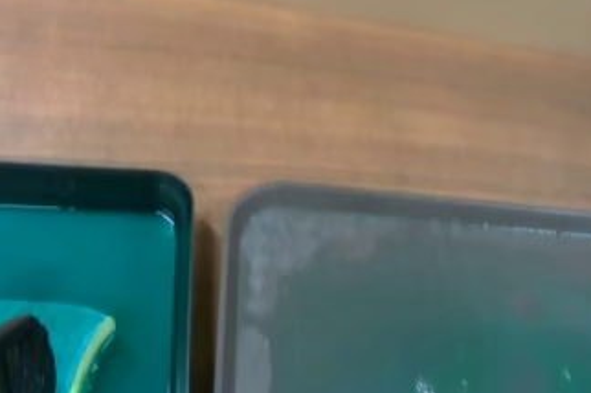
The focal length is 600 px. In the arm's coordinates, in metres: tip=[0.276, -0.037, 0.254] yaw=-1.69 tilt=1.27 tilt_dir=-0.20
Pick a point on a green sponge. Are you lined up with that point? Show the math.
Green sponge: pixel (79, 327)
Where the gripper would land if lowered vertically: below the image
Error right in the image: about -0.087 m
Error up in the image: about 0.109 m
Image right, in the arm's axes = (cos(yaw), sin(yaw)) = (cos(-1.69), sin(-1.69)) = (-0.119, -0.993)
Image up, in the arm's axes = (-sin(yaw), cos(yaw)) = (0.993, -0.119)
Move = error right * image right + error up * image up = -0.087 * (-0.119, -0.993) + 0.109 * (0.993, -0.119) = (0.119, 0.073) m
New position = tip + move = (0.276, -0.037) + (0.119, 0.073) = (0.395, 0.036) m
Distance to move = sqrt(0.119^2 + 0.073^2) = 0.140 m
Lined up (within 0.02 m)? 0.140 >= 0.02, so no
